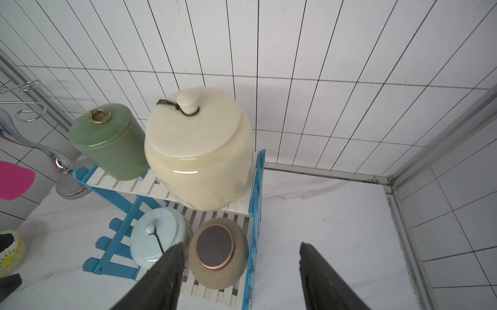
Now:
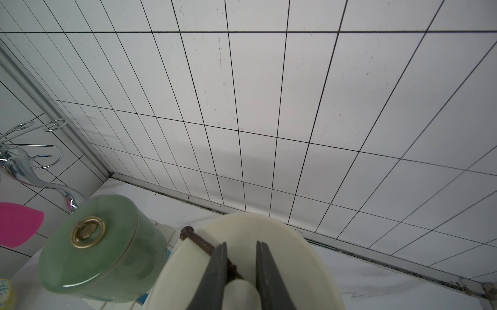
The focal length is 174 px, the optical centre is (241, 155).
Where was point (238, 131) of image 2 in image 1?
[202, 74]
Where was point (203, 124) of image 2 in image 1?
[172, 72]
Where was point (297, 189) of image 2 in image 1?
[256, 123]
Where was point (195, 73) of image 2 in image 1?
[159, 22]
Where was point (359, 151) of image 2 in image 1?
[291, 78]
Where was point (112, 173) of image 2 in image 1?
hidden
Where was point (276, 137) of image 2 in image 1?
[232, 76]
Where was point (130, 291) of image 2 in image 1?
[133, 165]
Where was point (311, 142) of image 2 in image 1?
[258, 76]
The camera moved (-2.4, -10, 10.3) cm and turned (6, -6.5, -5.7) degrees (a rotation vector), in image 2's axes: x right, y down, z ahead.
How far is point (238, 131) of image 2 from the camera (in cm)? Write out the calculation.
Same point in image 1: (202, 74)
Lens distortion: small, but non-square pixels can throw off triangulation
Estimated depth ≈ 35.1 cm
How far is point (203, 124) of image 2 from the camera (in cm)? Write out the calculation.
Same point in image 1: (172, 72)
Lens distortion: small, but non-square pixels can throw off triangulation
Estimated depth ≈ 37.2 cm
